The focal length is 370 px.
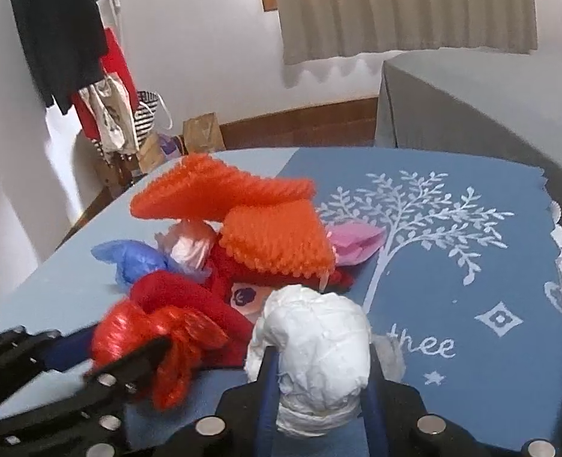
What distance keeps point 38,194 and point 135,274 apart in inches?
52.66

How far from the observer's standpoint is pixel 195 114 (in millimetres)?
2163

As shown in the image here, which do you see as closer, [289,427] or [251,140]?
[289,427]

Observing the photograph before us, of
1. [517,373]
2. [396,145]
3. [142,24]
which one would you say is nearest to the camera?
[517,373]

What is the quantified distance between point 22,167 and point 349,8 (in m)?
1.76

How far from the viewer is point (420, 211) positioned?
13.15 inches

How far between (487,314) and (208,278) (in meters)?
0.20

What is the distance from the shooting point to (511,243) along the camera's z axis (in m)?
0.27

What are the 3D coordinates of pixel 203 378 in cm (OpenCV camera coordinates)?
(-5.4, 9.9, 22.9)

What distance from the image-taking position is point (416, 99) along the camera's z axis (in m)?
1.25

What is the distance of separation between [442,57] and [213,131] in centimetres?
131.6

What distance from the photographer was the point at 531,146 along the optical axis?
577mm

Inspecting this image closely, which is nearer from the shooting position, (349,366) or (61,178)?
(349,366)

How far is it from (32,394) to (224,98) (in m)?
2.10

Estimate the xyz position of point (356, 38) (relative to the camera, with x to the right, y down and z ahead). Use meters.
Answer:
(0.396, -1.088, 1.863)

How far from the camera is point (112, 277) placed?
0.36 metres

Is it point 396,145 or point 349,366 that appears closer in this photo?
point 349,366

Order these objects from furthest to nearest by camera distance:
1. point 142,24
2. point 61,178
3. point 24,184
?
point 142,24
point 61,178
point 24,184

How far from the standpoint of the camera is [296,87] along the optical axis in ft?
6.86

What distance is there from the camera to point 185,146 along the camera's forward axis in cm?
215.2

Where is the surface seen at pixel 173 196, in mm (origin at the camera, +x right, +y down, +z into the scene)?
(-74, -23, 245)

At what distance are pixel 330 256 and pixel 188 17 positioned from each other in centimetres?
213.6

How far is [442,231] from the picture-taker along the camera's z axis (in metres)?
0.30
